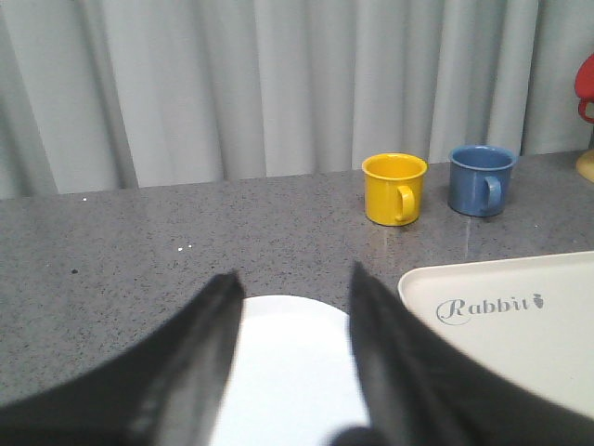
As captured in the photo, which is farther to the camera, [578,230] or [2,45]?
[2,45]

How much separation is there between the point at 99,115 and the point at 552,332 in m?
0.62

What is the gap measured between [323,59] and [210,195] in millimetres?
261

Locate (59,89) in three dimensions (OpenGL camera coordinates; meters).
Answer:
(-0.329, 0.156, -0.634)

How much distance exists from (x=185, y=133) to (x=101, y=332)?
13.29 inches

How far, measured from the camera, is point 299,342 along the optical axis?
0.40m

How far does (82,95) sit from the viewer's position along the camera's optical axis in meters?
0.64

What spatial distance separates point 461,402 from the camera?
67mm

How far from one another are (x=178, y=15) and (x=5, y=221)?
37.1 cm

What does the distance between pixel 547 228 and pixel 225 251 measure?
0.38m

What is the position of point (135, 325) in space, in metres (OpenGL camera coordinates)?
(-0.153, -0.116, -0.432)

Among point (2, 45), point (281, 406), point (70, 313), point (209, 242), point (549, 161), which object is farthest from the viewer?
point (549, 161)

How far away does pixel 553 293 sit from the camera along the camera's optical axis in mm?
430

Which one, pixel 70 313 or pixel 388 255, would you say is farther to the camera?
pixel 388 255

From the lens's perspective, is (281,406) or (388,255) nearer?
(281,406)

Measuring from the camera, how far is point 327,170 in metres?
0.75

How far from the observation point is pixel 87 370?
376mm

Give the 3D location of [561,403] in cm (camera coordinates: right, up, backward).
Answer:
(18.8, -14.4, -32.8)

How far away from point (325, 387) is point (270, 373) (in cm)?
4.7

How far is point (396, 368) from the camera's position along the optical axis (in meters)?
0.09

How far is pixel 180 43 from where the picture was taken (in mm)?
623

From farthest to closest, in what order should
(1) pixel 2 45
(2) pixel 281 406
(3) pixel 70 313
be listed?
(1) pixel 2 45 > (3) pixel 70 313 > (2) pixel 281 406

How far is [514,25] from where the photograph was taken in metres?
0.66
